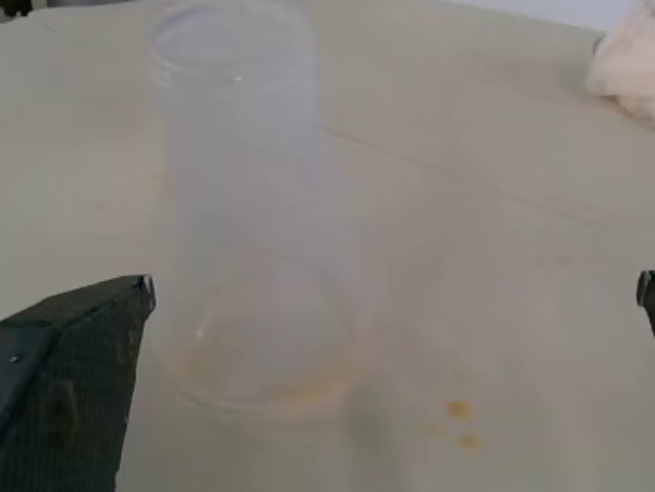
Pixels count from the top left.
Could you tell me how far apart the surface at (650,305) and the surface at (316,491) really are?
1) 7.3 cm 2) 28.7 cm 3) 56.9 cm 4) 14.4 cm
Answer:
4)
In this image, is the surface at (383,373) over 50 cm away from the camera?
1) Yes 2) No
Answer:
2)
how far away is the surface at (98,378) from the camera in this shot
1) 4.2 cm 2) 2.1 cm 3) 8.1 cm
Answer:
3)
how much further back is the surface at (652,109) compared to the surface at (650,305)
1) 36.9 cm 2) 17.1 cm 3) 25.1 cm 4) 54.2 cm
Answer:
1)
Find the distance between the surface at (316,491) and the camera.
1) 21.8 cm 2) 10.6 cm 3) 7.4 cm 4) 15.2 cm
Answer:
1)
